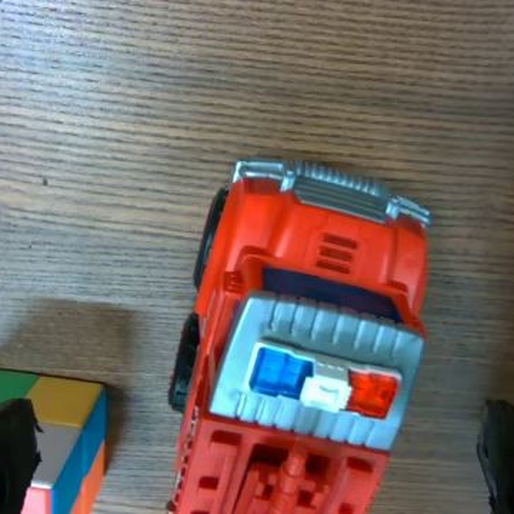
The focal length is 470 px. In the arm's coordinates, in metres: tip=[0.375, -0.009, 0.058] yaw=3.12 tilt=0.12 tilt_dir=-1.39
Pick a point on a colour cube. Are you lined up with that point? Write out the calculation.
Colour cube: pixel (67, 400)
Going straight down, the gripper lands at: (257, 406)
Gap right in the image ≈ -0.068 m
Gap up in the image ≈ -0.039 m
Image right, in the arm's axes = (cos(yaw), sin(yaw)) = (cos(3.12), sin(3.12)) = (-1.000, 0.022)
Image up, in the arm's axes = (-sin(yaw), cos(yaw)) = (-0.022, -1.000)
Move = gap right × image right + gap up × image up = -0.068 × (-1.000, 0.022) + (-0.039) × (-0.022, -1.000) = (0.069, 0.038) m
Target = tip + move = (0.375, -0.009) + (0.069, 0.038) = (0.444, 0.029) m
Length of the move = √(0.069² + 0.038²) = 0.079 m
Lined up (within 0.02 m)? 0.079 ≥ 0.02, so no
